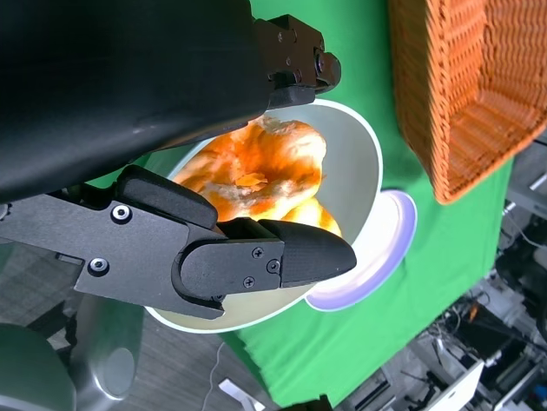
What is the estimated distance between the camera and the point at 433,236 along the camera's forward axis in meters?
0.58

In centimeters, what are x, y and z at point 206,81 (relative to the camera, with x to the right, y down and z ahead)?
(-1.6, -3.0, 8.3)

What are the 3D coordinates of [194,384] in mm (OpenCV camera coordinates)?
(-360, 820, 1547)

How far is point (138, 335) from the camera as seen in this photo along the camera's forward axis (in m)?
0.47

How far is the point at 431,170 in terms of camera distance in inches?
13.67

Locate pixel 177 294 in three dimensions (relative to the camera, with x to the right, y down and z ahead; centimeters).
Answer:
(-3.0, 2.8, 10.6)

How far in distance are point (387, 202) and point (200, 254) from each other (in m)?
0.39

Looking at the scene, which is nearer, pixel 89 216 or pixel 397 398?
pixel 89 216

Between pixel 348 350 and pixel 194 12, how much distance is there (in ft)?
2.29

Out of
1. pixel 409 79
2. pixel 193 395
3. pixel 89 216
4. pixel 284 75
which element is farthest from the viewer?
pixel 193 395

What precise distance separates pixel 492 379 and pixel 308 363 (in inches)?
131.78

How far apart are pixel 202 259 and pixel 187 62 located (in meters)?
0.06

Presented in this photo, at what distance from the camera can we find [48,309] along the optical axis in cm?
102.0

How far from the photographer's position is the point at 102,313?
0.43 metres

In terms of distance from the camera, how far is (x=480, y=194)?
58.5 cm

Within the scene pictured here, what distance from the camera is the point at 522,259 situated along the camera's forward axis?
1.70 meters

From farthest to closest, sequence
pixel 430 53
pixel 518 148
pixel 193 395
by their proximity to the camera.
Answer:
pixel 193 395, pixel 518 148, pixel 430 53

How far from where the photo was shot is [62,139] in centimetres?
6.1

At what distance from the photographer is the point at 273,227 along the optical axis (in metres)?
0.13

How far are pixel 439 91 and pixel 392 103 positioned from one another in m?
0.10

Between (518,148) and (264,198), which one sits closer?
(264,198)

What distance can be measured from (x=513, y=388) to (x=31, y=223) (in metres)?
3.92

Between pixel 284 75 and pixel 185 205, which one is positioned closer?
pixel 185 205
